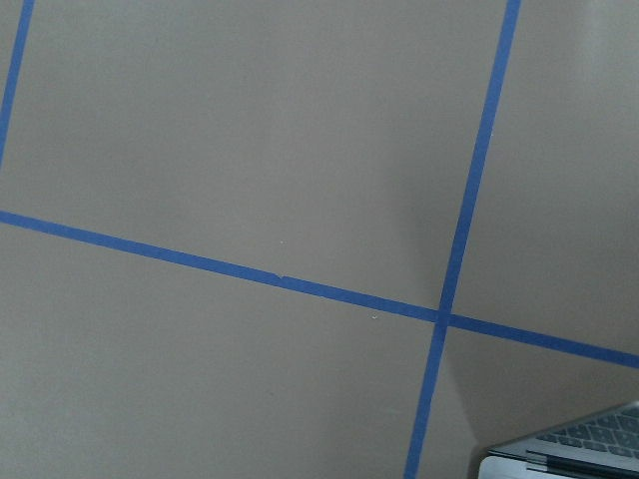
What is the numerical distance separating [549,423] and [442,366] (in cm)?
9.2

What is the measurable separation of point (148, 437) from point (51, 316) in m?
0.13

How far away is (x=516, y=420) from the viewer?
364 millimetres

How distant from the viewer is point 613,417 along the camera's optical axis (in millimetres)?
356

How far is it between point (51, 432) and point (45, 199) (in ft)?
0.67

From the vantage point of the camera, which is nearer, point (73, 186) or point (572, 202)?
point (572, 202)

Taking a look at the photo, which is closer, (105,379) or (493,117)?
(493,117)

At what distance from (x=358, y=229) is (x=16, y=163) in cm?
30.4

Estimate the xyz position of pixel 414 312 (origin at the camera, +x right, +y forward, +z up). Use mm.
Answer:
(76, 371, -57)

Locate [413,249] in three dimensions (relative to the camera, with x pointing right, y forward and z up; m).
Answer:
(0.075, 0.371, -0.007)

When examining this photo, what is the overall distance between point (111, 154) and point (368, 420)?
310mm

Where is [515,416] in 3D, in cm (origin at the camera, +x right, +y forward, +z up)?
(15.4, 36.4, -13.8)

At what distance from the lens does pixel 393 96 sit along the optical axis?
0.37m

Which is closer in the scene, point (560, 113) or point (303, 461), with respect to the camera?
point (560, 113)

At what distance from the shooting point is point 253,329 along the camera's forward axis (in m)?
0.39

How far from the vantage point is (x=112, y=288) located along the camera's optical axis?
39.7 cm

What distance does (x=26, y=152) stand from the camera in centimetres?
40.3

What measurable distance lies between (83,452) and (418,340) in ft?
1.00

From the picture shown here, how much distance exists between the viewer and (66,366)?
40.2 centimetres

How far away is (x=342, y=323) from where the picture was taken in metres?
0.38

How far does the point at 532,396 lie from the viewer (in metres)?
0.36
